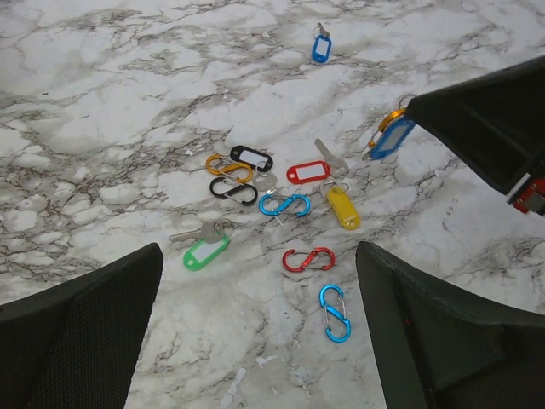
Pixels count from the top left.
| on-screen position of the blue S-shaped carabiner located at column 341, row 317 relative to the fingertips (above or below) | below |
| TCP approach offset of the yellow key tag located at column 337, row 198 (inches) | 5.9 |
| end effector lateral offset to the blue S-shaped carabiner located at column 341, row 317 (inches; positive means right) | +2.7 |
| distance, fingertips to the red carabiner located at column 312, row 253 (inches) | 7.2 |
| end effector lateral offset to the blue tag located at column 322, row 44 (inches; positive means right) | +2.8 |
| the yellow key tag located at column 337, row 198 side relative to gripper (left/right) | right |
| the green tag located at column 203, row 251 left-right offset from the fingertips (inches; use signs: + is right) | -2.4 |
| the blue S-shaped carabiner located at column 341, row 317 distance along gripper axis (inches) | 1.5 |
